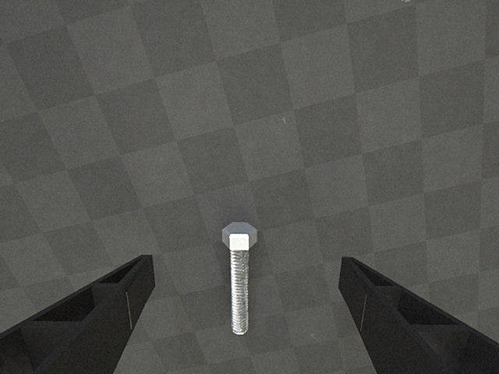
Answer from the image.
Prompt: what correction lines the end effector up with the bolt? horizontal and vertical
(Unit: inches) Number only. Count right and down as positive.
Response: (-0.1, -0.5)

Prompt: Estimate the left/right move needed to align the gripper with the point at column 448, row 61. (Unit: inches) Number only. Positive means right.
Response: 2.9

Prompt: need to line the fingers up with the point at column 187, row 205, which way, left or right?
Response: left

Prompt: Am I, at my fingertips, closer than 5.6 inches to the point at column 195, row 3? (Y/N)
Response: Y

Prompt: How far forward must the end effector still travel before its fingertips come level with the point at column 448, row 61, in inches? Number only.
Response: 0.4

